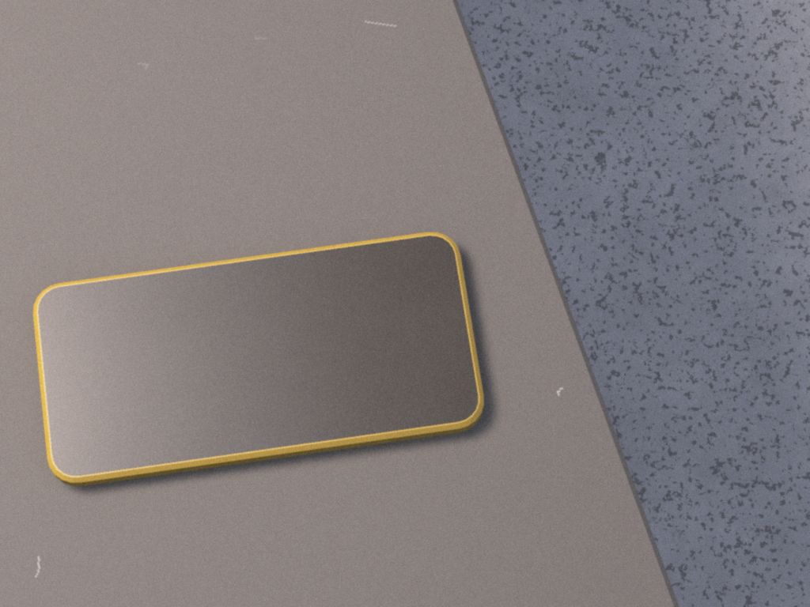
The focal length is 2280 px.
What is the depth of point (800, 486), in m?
1.412
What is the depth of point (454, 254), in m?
0.810
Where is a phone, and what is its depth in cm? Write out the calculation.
Pixel: (256, 359)
Opposite edges: (40, 389), (472, 327)
Apparent size = √((472 - 40)² + (389 - 327)²) = 436 px
Actual size ≈ 15.2 cm
Distance = focal length × actual size / apparent size = 2280 × 15.2 / 436 = 79.5 cm
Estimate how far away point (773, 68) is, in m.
1.505
